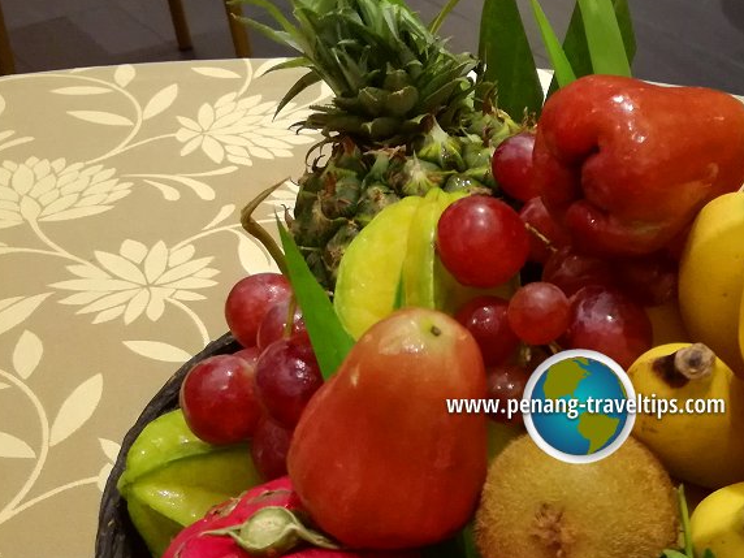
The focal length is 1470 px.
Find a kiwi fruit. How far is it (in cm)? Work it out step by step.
Position in the image: (576, 523)
Opposite edges: (476, 519), (678, 526)
Size in pixels = √((678 − 476)² + (526 − 519)²) = 202 px
True size ≈ 6.3 cm
Depth = focal length × true size / size in pixels = 1470 × 6.3 / 202 = 45.8 cm
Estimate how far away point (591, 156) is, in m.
0.486
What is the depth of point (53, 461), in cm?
65.0
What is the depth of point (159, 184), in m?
0.830
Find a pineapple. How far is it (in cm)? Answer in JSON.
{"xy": [376, 109], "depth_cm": 60.5}
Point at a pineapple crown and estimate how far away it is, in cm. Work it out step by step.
Position in the image: (368, 60)
Opposite edges: (255, 0), (462, 129)
Size in pixels = √((462 − 255)² + (129 − 0)²) = 244 px
True size ≈ 10.0 cm
Depth = focal length × true size / size in pixels = 1470 × 10.0 / 244 = 60.2 cm
